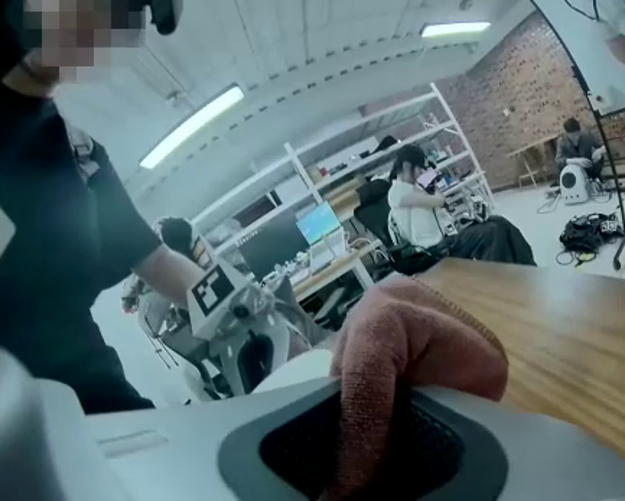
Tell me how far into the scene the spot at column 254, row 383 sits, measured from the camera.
8.7 inches.
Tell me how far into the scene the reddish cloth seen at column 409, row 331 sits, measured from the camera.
3.3 inches.
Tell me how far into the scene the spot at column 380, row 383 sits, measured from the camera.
2.9 inches.
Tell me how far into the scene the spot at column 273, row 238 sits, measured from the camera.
79.2 inches.
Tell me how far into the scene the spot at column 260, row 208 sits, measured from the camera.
205.5 inches.
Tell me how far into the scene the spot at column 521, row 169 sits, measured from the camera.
106.7 inches.
